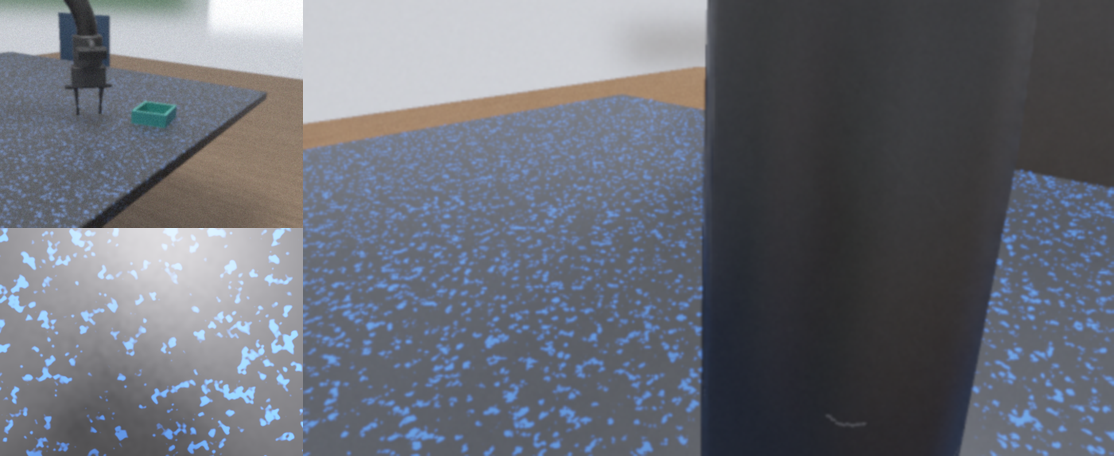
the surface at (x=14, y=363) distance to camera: 0.17 metres
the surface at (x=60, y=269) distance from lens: 0.17 metres
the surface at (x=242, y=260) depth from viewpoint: 0.17 metres
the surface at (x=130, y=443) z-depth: 0.18 metres
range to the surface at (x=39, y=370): 0.17 metres
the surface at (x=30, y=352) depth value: 0.17 metres
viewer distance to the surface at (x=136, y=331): 0.17 metres
